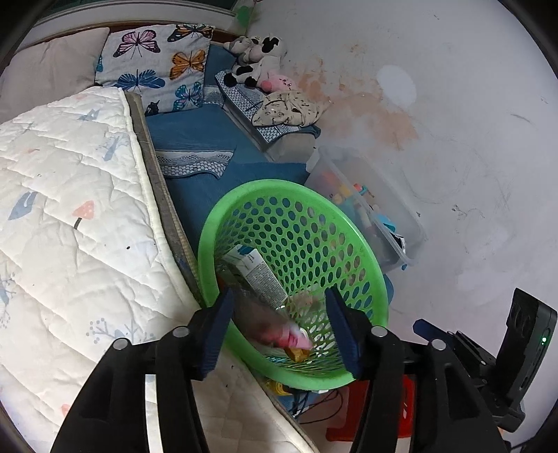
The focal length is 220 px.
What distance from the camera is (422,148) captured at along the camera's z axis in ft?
1.997

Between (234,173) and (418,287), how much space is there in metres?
0.869

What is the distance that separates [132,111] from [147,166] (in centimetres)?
16.1

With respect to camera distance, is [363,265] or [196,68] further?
[196,68]

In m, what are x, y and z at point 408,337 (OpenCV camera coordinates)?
(0.630, 0.484, 0.814)

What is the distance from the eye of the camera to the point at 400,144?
26.30 inches

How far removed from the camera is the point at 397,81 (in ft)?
1.876

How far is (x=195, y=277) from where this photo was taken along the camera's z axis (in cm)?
18.0

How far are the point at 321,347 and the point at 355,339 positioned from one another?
25.3 cm

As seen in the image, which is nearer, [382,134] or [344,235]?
[344,235]

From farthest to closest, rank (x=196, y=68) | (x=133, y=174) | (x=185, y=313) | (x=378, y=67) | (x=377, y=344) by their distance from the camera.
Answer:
(x=196, y=68)
(x=378, y=67)
(x=133, y=174)
(x=185, y=313)
(x=377, y=344)

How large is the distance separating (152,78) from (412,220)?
4.114ft

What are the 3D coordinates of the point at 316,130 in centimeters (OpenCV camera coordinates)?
(17.6, -49.1, 89.4)

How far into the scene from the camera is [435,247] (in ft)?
2.192

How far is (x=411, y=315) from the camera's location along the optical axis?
2.600 feet

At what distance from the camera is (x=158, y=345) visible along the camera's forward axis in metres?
0.064

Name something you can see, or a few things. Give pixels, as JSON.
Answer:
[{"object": "quilted mattress", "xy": [70, 208]}]

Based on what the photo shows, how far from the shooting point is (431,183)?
0.624 meters
